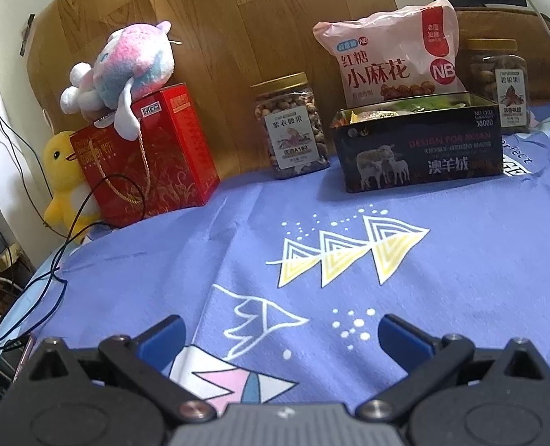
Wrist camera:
Need depth of the spot at <153, 66> from the camera.
Answer:
39.9 centimeters
please estimate depth for the spot at <276, 0>
Answer:
42.6 centimeters
nearer the camera? the spot at <292, 308> or the spot at <225, 144>
Answer:
the spot at <292, 308>
Depth reading at the spot at <470, 218>?
Answer:
24.5 centimeters
Give the 3D distance separating the spot at <292, 308> and the spot at <241, 117>.
Answer:
41.7 centimeters
How far back from the lens is the spot at <257, 269>?
Answer:
27.7 centimeters
